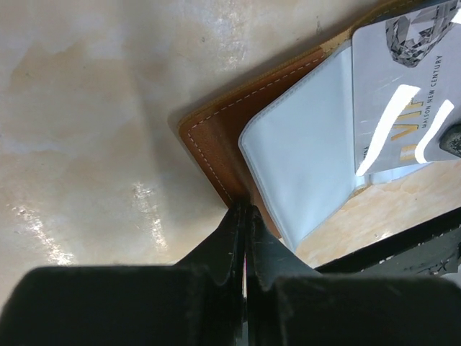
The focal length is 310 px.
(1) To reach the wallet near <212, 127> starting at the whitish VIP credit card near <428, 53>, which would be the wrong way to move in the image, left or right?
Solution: right
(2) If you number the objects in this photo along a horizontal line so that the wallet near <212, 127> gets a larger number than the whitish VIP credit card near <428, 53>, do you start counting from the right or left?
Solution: right
